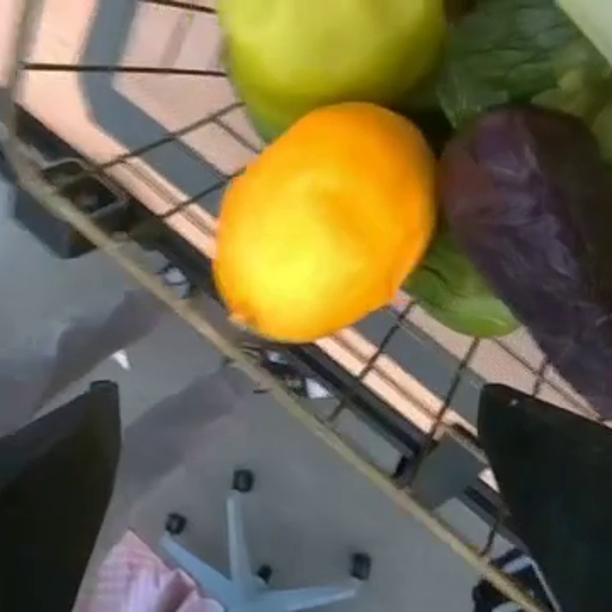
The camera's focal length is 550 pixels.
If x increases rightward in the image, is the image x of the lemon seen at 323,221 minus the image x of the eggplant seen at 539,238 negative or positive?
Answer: negative
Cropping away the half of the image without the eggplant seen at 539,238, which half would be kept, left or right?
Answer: right
